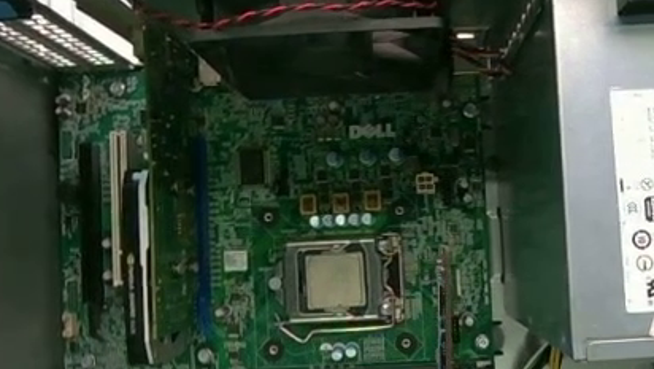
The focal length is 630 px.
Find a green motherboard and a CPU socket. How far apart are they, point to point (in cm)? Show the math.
Green motherboard: at (276, 269), depth ≈ 35.4 cm
CPU socket: at (340, 280), depth ≈ 35.2 cm
Difference in the image plane ≈ 3.6 cm
Depth difference = 35.4 - 35.2 = 0.2 cm
Total distance = sqrt(difference in the image plane^2 + depth difference^2) = sqrt(3.6^2 + 0.2^2) = 3.6 cm
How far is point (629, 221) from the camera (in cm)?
21.9
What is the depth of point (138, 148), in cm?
35.2
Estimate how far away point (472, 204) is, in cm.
36.0
